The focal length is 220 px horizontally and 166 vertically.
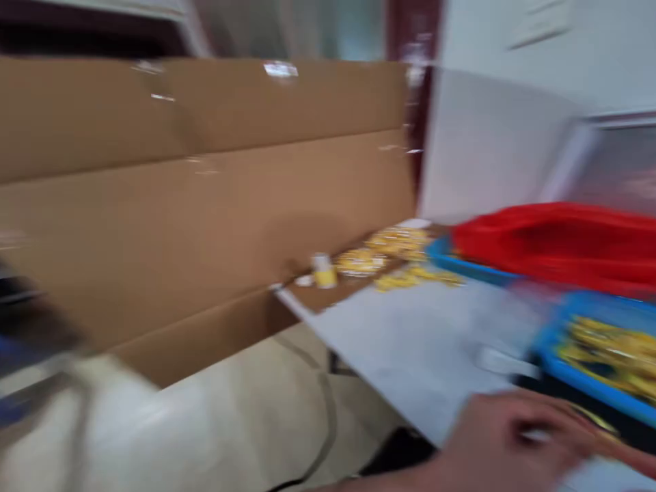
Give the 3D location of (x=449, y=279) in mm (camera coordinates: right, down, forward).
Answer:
(264, 96, 442)

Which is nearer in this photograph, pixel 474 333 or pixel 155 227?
pixel 474 333

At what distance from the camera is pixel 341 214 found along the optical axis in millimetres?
597

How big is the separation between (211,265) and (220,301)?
105mm

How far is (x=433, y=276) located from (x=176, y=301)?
1.738ft

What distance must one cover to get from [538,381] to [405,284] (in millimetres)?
260

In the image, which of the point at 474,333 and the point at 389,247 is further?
the point at 389,247

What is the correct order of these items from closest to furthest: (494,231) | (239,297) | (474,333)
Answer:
(474,333) < (494,231) < (239,297)

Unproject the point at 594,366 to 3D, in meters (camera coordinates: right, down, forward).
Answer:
(0.351, 0.211, 0.246)

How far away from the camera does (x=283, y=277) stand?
20.67 inches

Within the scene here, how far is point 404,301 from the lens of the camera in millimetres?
407

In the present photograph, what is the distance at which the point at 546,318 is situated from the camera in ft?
1.047

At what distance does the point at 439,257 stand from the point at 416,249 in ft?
0.196

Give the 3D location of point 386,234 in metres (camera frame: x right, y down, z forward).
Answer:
(0.154, -0.037, 0.548)

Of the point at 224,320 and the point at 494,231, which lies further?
the point at 224,320

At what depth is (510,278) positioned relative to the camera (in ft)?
1.326

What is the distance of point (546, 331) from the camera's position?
29.5 centimetres

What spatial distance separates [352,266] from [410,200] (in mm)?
424

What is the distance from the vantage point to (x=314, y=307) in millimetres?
445

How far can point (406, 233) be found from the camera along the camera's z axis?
0.515 metres

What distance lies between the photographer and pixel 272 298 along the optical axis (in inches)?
20.21

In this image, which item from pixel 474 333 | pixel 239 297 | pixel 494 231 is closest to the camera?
pixel 474 333

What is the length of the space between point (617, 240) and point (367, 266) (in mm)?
466
